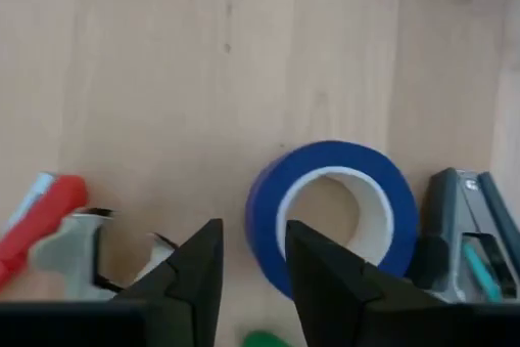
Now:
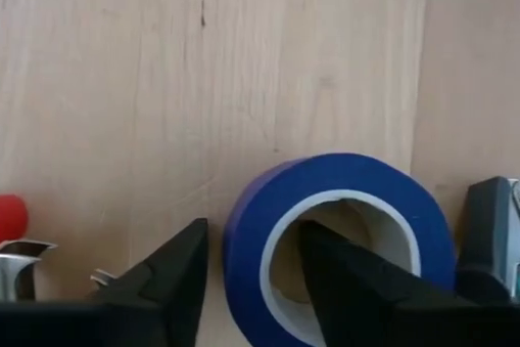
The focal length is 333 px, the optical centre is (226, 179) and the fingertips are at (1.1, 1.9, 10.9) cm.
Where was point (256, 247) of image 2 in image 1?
[271, 213]
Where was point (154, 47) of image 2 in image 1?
[191, 65]
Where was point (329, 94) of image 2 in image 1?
[323, 104]
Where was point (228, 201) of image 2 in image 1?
[248, 180]
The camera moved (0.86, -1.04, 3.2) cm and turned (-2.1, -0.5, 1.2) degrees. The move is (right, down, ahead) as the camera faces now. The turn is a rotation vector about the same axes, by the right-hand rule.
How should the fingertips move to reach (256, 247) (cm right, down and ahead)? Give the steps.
Same point in image 1: (271, 213)
Lens distortion: small
Corrected for the turn = (271, 213) rotated by (2.1, 0.5, -1.2) degrees = (274, 200)
Parallax in y = 200 - 247 = -47 px
Pixels from centre = 200 - 179 = 21 px
Depth = (focal length * move down - pixels from centre * move ahead) / parallax = (333 * (-1.04) - 21 * 3.2) / (-47) = (-346.32 - 67.2) / (-47) = -413.52 / (-47) = 8.8 cm
Right of the camera = (x - centre x) * depth / focal length = (256 - 226) * 8.8 / 333 = 0.8 cm
Down from the camera = (y - centre y) * depth / focal length = (247 - 179) * 8.8 / 333 = 1.8 cm
From the fingertips = (right, down, depth) - fingertips = (0.8, 1.8, 8.8) - (1.1, 1.9, 10.9) = (-0.3, -0.1, -2.1) cm
If I closed now, would that point be between the fingertips? yes
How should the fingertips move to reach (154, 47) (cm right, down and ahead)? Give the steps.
Same point in image 1: (191, 65)
Lens distortion: small
Corrected for the turn = (191, 65) rotated by (2.1, 0.5, -1.2) degrees = (191, 52)
Parallax in x = 191 - 154 = 37 px
Pixels from centre = 191 - 226 = -35 px
Depth = (focal length * move right - pixels from centre * move ahead) / parallax = (333 * 0.86 - (-35) * 3.2) / 37 = (286.38 - (-112)) / 37 = 398.38 / 37 = 10.8 cm
Right of the camera = (x - centre x) * depth / focal length = (154 - 226) * 10.8 / 333 = -2.3 cm
Down from the camera = (y - centre y) * depth / focal length = (47 - 179) * 10.8 / 333 = -4.3 cm
From the fingertips = (right, down, depth) - fingertips = (-2.3, -4.3, 10.8) - (1.1, 1.9, 10.9) = (-3.4, -6.2, -0.1) cm
If I closed now, would that point be between the fingertips? no
